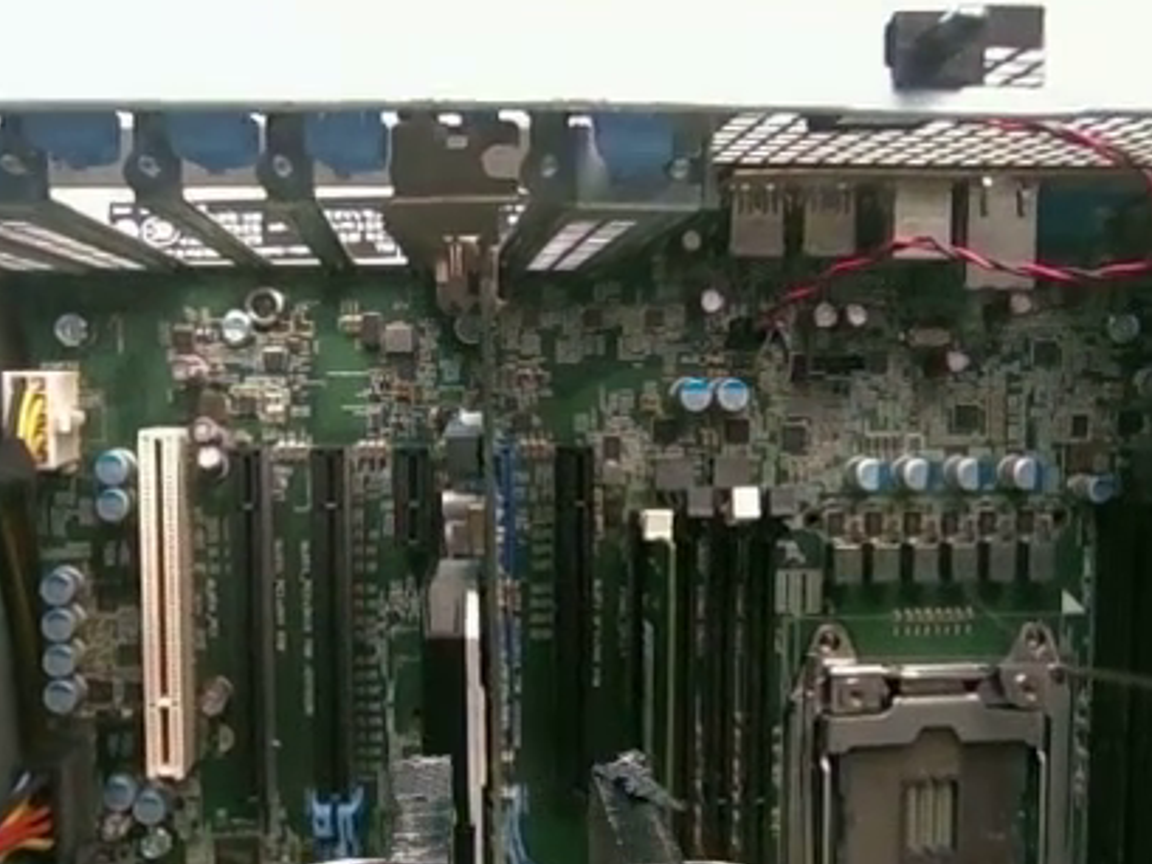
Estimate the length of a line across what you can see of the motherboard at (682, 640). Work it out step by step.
Actual size ~ 27.1 cm
Endpoints: (56, 717), (1093, 591)
Apparent size = sqrt((1093 - 56)**2 + (717 - 591)**2) = 1045 px
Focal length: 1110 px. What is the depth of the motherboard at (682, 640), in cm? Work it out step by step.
Distance = focal length * actual size / apparent size = 1110 * 27.1 / 1045 = 28.8 cm
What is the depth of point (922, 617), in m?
0.289
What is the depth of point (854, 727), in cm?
28.5
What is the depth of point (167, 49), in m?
0.127
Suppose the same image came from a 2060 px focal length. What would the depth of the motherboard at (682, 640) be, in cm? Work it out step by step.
Distance = focal length * actual size / apparent size = 2060 * 27.1 / 1045 = 53.4 cm
